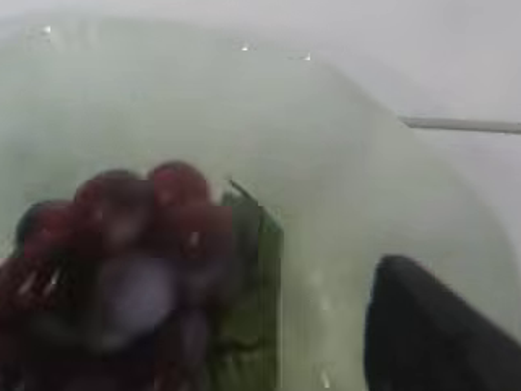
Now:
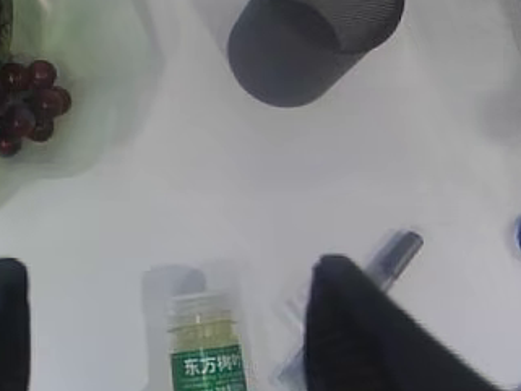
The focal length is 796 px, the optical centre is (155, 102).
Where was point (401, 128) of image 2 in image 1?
out of view
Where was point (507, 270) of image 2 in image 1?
out of view
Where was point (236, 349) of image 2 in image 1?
out of view
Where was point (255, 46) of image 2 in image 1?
out of view
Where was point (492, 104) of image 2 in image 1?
out of view
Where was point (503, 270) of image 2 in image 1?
out of view
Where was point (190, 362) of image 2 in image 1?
out of view
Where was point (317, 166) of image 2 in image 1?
out of view
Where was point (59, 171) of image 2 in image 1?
out of view
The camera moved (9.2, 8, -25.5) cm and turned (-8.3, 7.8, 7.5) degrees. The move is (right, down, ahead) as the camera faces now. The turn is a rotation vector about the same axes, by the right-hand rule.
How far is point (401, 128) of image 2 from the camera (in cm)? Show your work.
Match in image 1: out of view, so can't triangulate
Depth by eye ≈ 55.6 cm
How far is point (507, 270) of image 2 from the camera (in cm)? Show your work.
Match in image 1: out of view, so can't triangulate
Depth by eye ≈ 53.4 cm
